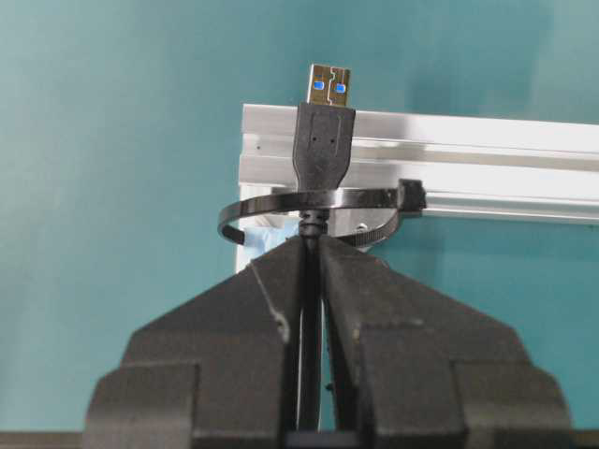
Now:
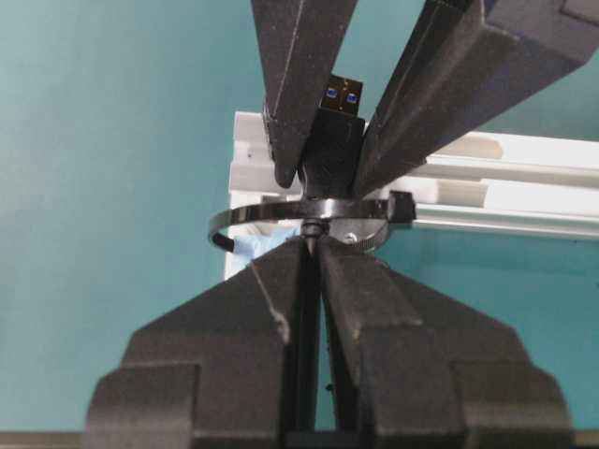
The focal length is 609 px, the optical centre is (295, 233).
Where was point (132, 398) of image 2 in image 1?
on the gripper
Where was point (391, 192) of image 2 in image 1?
[400, 180]
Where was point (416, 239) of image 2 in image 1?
[428, 227]
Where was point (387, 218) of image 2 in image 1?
[397, 207]
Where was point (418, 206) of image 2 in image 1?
[429, 194]
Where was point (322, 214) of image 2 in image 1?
[332, 205]
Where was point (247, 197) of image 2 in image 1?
[256, 189]
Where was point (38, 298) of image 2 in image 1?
[52, 296]
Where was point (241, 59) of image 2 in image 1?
[247, 50]
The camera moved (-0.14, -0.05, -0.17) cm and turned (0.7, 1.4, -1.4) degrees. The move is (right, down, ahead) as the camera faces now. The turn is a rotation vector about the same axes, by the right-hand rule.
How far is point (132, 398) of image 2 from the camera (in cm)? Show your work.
Match in image 1: it moves with the camera, so can't triangulate
Estimated depth ~ 6.7 cm
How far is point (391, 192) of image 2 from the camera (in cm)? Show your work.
Match in image 1: (400, 180)
Lens distortion: small
With the camera's turn undone = (400, 180) rotated by (-0.7, -1.4, 1.4) degrees = (386, 190)
Disparity in x = 386 - 391 = -5 px, too small to triangulate
Estimated depth ~ 13.3 cm
